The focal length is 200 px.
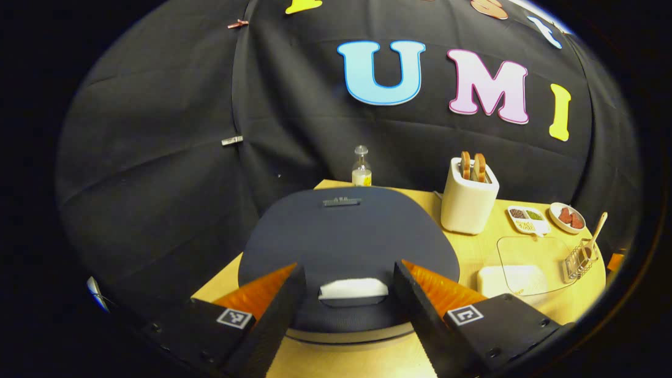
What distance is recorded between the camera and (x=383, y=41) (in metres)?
0.51

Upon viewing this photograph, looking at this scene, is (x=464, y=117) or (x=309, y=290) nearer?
(x=309, y=290)

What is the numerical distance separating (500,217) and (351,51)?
2.804 ft

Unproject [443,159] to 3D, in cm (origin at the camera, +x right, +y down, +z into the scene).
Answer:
(39.9, -12.4, 64.2)

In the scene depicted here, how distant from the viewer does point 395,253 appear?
16.9 centimetres

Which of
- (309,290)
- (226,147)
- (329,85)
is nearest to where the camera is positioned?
(309,290)

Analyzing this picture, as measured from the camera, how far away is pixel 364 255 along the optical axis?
0.17 meters

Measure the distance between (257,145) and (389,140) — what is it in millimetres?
606

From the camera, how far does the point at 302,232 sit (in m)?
0.20

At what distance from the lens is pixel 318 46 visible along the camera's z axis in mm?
595

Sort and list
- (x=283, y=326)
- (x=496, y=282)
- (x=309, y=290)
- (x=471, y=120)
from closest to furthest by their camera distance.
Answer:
(x=283, y=326) < (x=309, y=290) < (x=496, y=282) < (x=471, y=120)

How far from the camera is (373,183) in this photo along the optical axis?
0.77 meters

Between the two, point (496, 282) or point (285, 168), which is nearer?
point (496, 282)

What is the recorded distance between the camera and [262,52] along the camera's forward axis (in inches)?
26.02

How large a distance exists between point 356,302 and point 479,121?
0.74m

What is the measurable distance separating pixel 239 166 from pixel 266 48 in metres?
0.67

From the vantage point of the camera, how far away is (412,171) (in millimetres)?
702

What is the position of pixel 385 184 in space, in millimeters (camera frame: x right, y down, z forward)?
(194, -19, 759)

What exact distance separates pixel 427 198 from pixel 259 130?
2.602 feet

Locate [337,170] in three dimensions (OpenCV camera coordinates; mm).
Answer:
(5, -88, 798)

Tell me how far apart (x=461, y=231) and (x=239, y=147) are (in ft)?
3.21

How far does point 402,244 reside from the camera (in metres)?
0.18

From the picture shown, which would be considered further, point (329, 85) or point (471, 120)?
point (329, 85)
